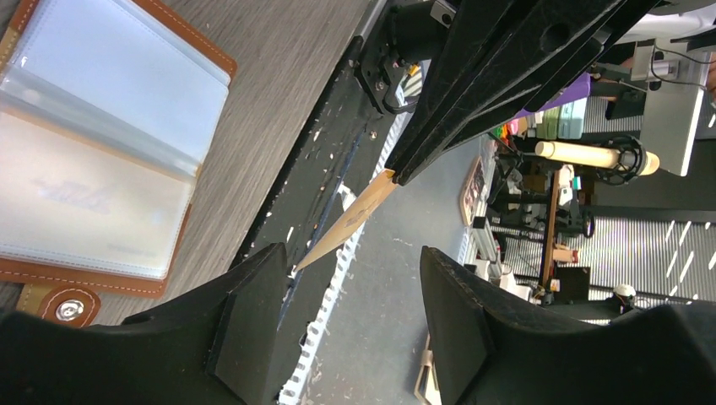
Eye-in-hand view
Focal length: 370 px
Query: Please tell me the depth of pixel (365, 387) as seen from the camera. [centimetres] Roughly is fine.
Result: 42 centimetres
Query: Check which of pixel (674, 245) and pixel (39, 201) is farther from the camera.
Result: pixel (674, 245)
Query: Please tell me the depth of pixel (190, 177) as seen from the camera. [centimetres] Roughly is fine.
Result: 22 centimetres
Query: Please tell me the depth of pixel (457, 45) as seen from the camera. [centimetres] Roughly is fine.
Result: 14 centimetres
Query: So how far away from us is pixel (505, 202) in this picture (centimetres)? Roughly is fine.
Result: 345 centimetres
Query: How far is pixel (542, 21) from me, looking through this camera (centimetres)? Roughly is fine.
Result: 12 centimetres
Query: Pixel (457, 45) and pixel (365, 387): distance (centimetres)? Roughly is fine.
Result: 40 centimetres
